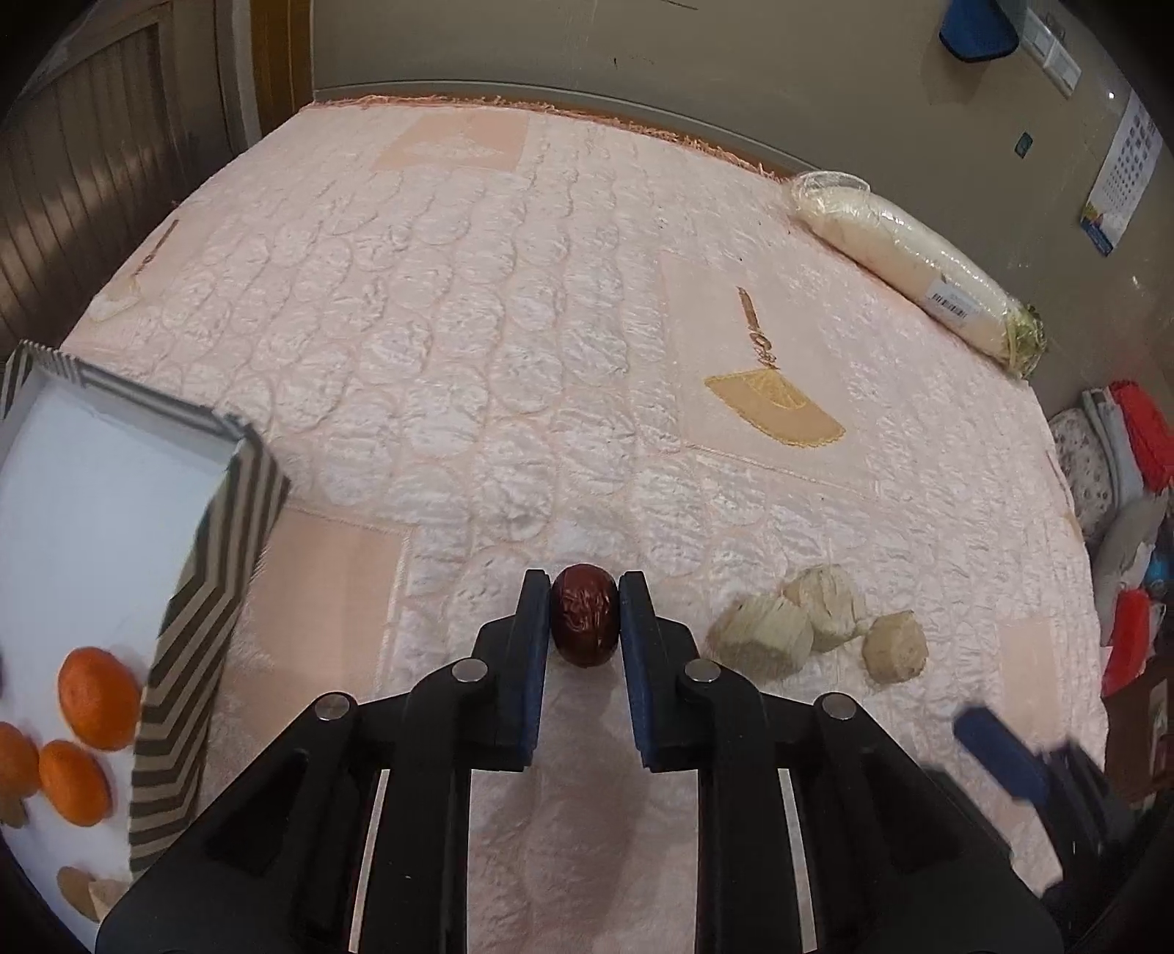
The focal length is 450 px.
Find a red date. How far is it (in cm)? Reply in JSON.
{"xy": [584, 615], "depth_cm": 11.0}
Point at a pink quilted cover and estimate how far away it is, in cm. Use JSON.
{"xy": [470, 368], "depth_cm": 16.4}
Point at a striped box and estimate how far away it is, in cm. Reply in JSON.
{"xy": [213, 588], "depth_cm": 9.0}
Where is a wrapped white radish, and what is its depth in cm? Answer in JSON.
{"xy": [910, 272], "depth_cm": 26.0}
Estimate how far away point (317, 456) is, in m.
0.135
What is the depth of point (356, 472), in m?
0.136
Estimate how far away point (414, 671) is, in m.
0.113
